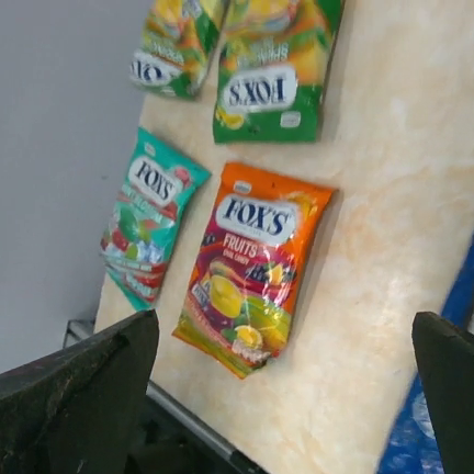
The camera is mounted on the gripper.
Placing cropped thumbnails of the teal packet @ (138, 238) and the green packet @ (275, 55) side by side in their original left-to-right order, which would be at the left end, the green packet @ (275, 55) or the teal packet @ (138, 238)? the teal packet
To set a block down between the green packet @ (275, 55) and the teal packet @ (138, 238) in the image, which side of the teal packet @ (138, 238) should it go on, right or left? right
